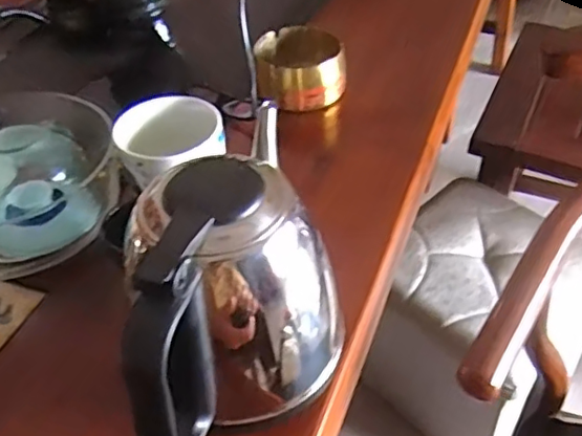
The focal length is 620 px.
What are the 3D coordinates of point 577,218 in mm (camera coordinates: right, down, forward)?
(239, 0, 509)

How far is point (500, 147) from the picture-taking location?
1110 mm

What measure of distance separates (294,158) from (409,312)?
438mm

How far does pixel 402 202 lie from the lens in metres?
0.533

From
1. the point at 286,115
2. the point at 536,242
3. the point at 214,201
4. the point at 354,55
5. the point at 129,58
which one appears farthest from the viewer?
the point at 129,58

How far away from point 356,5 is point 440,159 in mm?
988

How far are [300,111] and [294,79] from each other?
0.037 m

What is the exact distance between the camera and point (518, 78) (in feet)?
3.789

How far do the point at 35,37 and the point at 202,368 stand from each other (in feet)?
2.179

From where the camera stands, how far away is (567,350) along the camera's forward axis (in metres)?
1.105

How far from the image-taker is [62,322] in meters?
0.454

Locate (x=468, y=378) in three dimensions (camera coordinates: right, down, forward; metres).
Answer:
(0.124, 0.113, 0.431)

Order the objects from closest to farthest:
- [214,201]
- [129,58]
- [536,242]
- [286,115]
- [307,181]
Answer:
[214,201], [536,242], [307,181], [286,115], [129,58]

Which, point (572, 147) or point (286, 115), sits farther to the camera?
point (572, 147)

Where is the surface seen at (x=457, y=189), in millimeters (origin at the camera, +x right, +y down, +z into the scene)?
(300, -52, 1106)

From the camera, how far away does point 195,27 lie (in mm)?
941

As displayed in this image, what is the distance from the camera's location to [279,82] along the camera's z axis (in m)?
0.649

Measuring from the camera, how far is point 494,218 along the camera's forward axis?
1.041 metres

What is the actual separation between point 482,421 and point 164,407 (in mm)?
813

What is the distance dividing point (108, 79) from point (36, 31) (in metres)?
0.107

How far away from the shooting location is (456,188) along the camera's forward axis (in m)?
1.111

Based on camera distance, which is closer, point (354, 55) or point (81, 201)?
point (81, 201)

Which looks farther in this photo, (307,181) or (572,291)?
(572,291)
